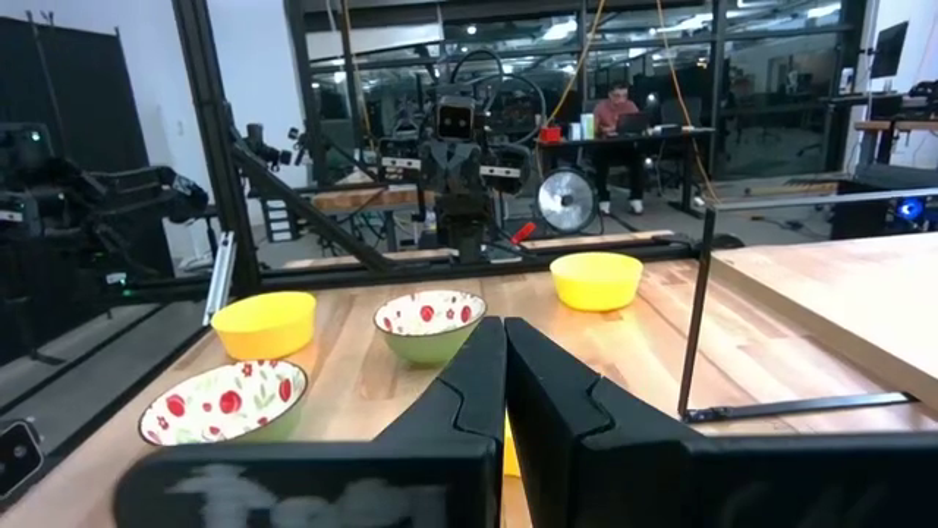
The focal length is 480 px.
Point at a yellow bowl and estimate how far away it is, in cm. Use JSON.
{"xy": [601, 288], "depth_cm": 59.2}
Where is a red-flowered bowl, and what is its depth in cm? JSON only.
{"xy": [425, 321], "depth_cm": 57.2}
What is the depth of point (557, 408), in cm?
6.7
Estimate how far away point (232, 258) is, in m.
0.74
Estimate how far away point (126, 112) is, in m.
3.15
